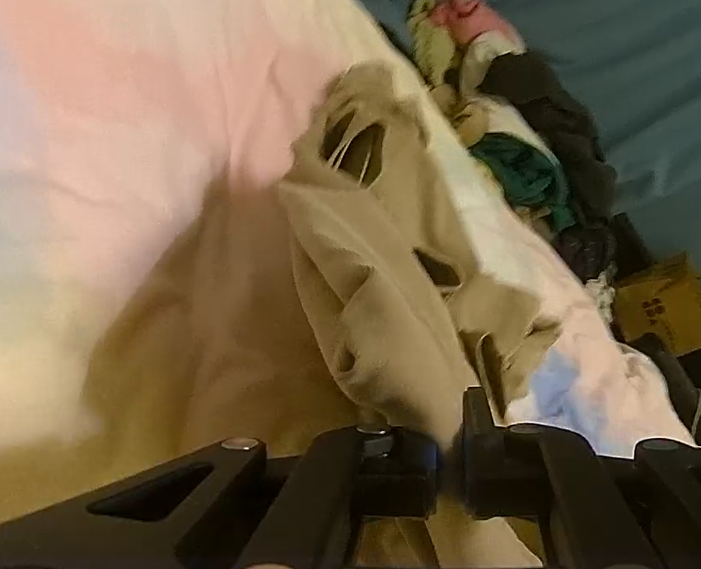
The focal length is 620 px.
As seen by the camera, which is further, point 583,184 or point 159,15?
point 583,184

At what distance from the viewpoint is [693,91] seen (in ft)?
4.944

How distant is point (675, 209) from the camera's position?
1.764 m

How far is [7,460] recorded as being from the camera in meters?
0.165

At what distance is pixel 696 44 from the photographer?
140.0cm

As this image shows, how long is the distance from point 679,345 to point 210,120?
180.4 centimetres

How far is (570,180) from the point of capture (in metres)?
1.323

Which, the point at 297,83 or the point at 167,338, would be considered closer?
the point at 167,338

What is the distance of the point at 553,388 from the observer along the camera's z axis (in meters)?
0.566

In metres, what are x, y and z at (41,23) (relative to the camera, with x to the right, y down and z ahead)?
(-0.143, -0.111, 0.230)

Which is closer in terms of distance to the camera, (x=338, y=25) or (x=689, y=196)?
(x=338, y=25)

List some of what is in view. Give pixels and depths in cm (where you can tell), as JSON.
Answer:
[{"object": "pastel bedsheet", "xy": [58, 76], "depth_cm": 23.4}, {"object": "khaki garment", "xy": [380, 258]}]

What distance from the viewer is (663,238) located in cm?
184.3

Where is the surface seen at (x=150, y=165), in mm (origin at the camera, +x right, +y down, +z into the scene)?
(-93, -52, 267)

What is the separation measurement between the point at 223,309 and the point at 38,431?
103 millimetres

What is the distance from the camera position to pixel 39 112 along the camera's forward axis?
22.1 centimetres

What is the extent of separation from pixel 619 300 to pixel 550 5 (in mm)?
922

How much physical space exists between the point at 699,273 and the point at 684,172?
462mm
